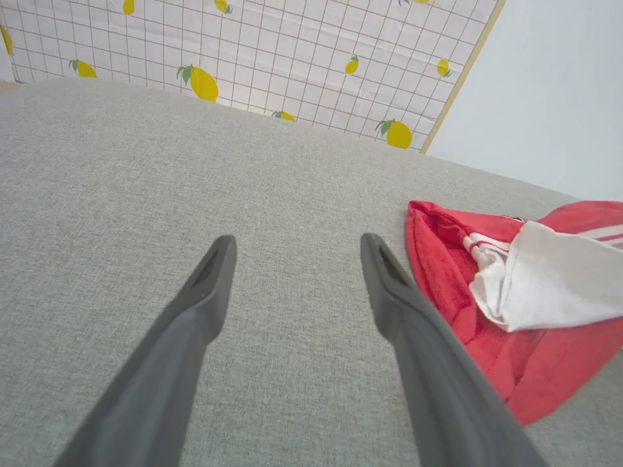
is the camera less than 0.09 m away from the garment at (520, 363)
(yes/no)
No.

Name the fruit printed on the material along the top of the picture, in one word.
Lemon

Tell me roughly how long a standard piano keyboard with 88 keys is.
A standard 88-key piano keyboard is a little over 1.2 metres long.

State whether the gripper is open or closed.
Open

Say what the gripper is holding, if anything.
Nothing

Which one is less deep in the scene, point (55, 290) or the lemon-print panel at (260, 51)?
point (55, 290)

